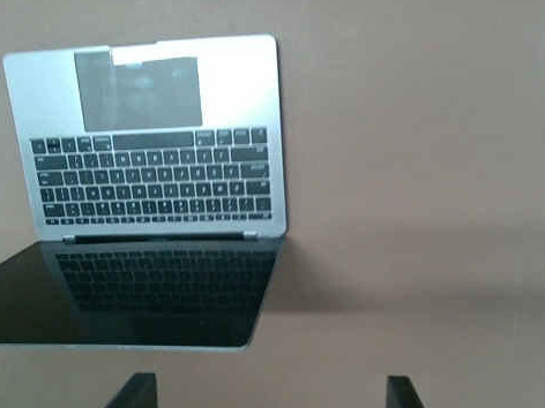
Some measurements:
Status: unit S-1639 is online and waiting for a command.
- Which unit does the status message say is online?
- S-1639
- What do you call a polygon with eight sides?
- A polygon with eight sides is called an octagon.
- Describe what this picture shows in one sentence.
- An open silver laptop with black keys and a dark screen sits on a plain brownish surface, with two dark gripper tips visible at the bottom edge.
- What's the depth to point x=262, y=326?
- 536 mm.
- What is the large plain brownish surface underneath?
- The open laptop
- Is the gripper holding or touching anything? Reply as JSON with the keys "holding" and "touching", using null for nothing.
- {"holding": null, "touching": null}
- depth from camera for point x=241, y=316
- 352 mm.
